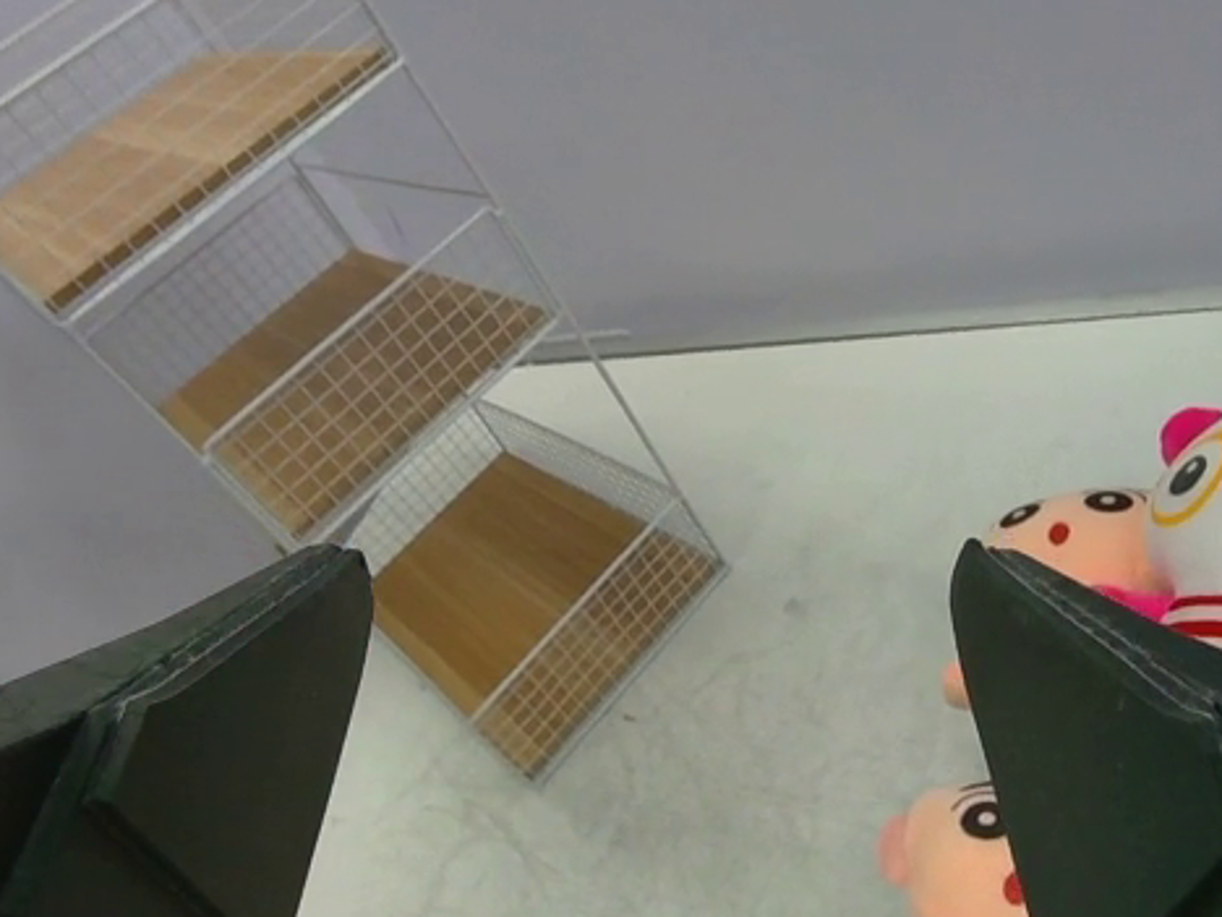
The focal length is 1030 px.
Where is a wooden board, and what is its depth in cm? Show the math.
Pixel: (100, 199)
Edges: (5, 270), (302, 52)
Span in pixels = sqrt((302 - 5)**2 + (270 - 52)**2) = 368 px
True span ~ 18.3 cm
Distance from the camera = focal length * true span / span in pixels = 1030 * 18.3 / 368 = 51.2 cm
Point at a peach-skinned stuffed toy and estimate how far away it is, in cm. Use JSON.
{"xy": [946, 858], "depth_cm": 42.3}
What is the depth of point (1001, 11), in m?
0.64
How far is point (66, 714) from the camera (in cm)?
8.1
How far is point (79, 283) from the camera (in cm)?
42.4
